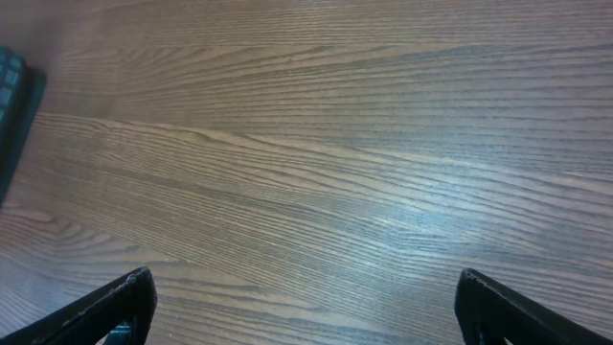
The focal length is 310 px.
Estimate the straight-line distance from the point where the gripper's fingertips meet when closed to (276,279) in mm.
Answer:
242

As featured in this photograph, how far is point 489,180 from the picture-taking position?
275 mm

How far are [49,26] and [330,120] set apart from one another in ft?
2.110

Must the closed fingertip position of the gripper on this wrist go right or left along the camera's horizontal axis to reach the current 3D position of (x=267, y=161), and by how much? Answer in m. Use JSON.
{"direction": "left", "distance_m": 0.041}

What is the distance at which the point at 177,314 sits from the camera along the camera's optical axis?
353 mm

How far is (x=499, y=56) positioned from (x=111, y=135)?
1.680 ft

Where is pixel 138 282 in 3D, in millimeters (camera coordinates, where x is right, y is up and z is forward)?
(-46, -31, 86)

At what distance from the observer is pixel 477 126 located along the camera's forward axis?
0.290 m

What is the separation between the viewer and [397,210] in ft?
0.973

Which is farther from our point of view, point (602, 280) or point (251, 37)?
point (251, 37)

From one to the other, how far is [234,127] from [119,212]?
0.662 feet

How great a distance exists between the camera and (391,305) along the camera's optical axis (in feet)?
0.914

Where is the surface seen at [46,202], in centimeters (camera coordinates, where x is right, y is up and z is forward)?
(-40.4, -5.0, 48.2)

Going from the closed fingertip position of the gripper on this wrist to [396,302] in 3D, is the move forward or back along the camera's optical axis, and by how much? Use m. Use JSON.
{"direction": "forward", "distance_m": 0.183}

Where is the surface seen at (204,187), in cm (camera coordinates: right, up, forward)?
(-12.2, -2.0, 38.3)

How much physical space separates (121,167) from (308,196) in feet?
0.956

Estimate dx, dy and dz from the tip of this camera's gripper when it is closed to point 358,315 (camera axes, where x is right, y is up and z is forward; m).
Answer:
(0.051, -0.099, 0.191)

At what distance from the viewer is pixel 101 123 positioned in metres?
0.482

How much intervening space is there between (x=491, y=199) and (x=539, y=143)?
6.4cm

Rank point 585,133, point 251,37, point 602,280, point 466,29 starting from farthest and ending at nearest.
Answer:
point 251,37 > point 466,29 > point 585,133 > point 602,280

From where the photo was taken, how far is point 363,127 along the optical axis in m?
0.329

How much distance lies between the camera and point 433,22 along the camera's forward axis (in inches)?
13.01

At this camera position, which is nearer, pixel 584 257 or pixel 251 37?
pixel 584 257

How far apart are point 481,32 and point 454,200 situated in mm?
175

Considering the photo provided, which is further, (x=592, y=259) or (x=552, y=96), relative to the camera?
(x=552, y=96)

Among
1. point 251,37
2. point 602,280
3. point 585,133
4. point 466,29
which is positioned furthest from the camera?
point 251,37

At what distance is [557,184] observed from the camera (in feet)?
0.843
